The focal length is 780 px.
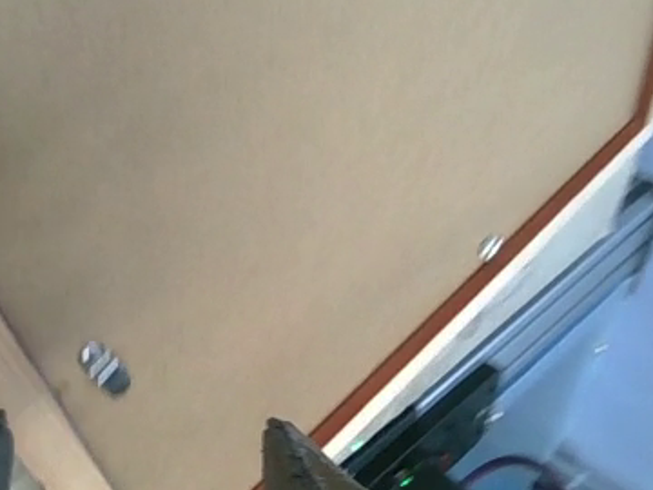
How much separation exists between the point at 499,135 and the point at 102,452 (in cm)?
18.8

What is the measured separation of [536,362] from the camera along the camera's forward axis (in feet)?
1.773

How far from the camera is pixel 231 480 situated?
11.02 inches

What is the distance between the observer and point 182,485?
256 mm

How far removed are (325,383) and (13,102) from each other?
190 millimetres

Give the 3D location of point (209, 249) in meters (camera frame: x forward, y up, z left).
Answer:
(0.207, -0.001, 0.031)

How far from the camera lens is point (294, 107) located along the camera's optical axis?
0.208m

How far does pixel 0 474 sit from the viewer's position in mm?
126

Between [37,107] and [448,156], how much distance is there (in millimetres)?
173

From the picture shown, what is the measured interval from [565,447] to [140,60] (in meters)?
0.672

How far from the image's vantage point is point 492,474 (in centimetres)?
60.7

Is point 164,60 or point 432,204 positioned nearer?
point 164,60

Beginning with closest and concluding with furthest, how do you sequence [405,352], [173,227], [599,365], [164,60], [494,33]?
[164,60] < [173,227] < [494,33] < [405,352] < [599,365]

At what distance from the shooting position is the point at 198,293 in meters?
0.212

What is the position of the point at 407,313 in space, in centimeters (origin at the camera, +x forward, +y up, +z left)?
(32.5, -2.8, -3.1)

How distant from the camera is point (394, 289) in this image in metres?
0.306

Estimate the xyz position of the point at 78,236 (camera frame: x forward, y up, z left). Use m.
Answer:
(0.168, 0.002, 0.055)

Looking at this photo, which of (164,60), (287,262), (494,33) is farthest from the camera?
(494,33)

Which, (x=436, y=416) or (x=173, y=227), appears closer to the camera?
(x=173, y=227)

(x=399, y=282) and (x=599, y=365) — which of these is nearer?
(x=399, y=282)

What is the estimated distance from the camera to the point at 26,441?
0.577ft

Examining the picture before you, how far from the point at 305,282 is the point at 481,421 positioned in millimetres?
287

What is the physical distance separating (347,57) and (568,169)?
198 millimetres
